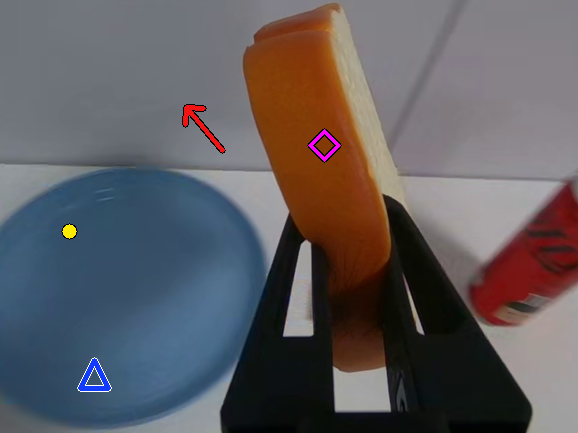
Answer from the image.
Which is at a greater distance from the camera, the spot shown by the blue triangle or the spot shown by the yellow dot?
spot shown by the yellow dot
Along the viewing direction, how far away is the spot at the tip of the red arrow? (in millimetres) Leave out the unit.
360
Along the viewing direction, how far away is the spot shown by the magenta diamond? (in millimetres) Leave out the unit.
101
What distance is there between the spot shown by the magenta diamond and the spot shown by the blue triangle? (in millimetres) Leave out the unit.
270
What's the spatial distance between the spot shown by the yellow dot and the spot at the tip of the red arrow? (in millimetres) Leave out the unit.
134
